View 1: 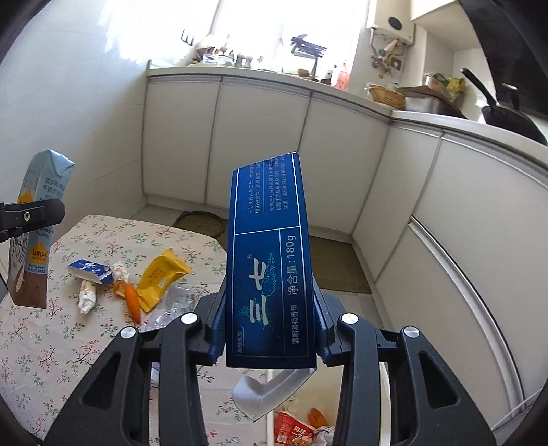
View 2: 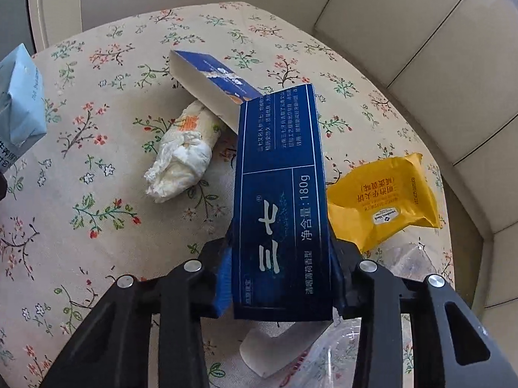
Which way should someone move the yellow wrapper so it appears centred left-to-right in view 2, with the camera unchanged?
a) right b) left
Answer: b)
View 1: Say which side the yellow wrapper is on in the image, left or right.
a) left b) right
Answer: a)
